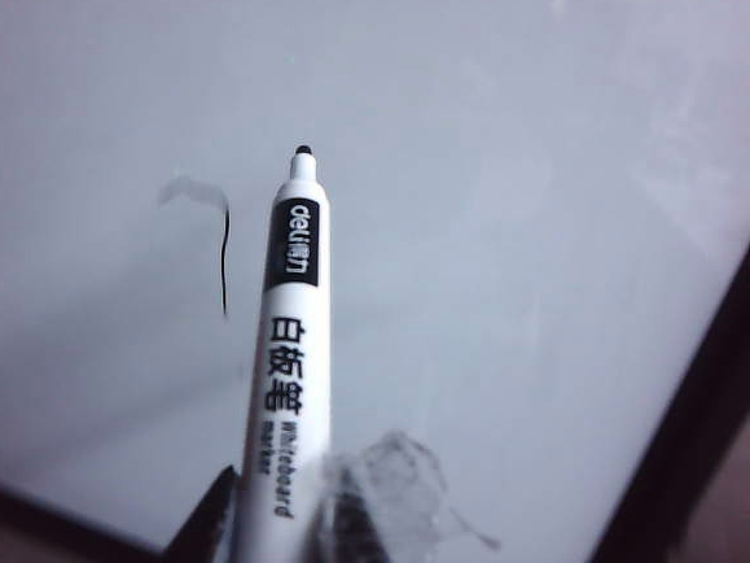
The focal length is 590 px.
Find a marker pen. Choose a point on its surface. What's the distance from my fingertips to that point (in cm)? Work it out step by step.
Where the fingertips would meet: pixel (287, 479), depth ≈ 9.6 cm
Marker pen: pixel (288, 427), depth ≈ 9.5 cm
Forward = object depth − fingertip depth = 9.5 − 9.6 = -0.1 cm
Right of the fingertips ≈ 0.0 cm
Down from the fingertips ≈ -0.9 cm
Total distance = √(forward² + right² + down²) = √((-0.1)² + 0.0² + (-0.9)²) = 0.9 cm
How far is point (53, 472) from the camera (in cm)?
56.4
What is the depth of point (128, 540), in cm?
57.1
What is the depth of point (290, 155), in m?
0.378
